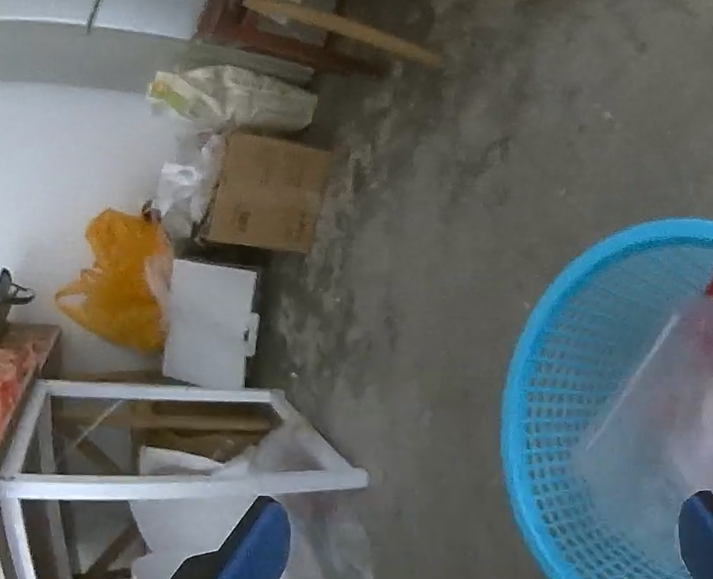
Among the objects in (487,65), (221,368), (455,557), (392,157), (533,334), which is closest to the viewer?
(533,334)

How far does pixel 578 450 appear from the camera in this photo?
1.096 ft

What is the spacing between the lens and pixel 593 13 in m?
0.602

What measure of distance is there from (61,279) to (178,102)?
785mm

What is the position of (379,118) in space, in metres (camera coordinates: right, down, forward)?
(0.037, -0.385, 1.122)

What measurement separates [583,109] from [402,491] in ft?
2.203

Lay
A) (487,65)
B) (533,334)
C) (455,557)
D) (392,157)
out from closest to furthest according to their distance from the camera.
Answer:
(533,334) → (455,557) → (487,65) → (392,157)

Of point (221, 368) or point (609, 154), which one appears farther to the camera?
point (221, 368)

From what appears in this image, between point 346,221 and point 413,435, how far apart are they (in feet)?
1.800

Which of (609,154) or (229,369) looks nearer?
(609,154)

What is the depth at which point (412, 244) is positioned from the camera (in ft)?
3.009

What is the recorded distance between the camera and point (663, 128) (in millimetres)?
486

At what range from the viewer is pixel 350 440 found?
1.032 metres

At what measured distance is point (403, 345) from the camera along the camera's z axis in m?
0.892

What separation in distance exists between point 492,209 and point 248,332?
3.347 feet

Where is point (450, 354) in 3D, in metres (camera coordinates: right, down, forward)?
(0.142, 0.099, 0.769)

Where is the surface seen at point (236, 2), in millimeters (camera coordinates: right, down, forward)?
(-282, -597, 941)

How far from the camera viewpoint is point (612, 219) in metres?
0.537

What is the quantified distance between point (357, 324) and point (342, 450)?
0.269 m

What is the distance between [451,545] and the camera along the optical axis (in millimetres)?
702

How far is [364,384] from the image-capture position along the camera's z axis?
1003mm

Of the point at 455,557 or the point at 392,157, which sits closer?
the point at 455,557

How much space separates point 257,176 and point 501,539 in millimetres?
1003
